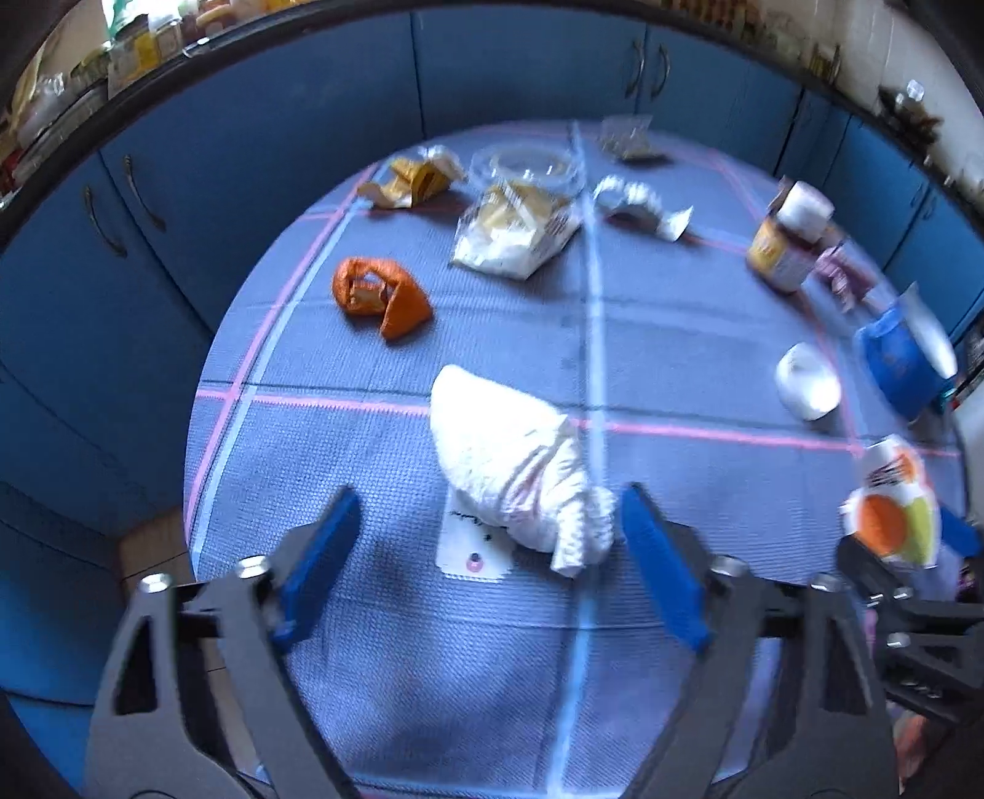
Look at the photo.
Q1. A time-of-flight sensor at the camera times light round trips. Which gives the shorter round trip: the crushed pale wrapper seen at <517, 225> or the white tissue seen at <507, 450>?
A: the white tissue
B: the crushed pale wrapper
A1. A: the white tissue

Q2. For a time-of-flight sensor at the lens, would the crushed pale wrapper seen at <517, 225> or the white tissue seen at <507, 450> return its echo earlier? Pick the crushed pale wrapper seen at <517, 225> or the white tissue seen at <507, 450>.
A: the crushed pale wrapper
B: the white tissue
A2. B: the white tissue

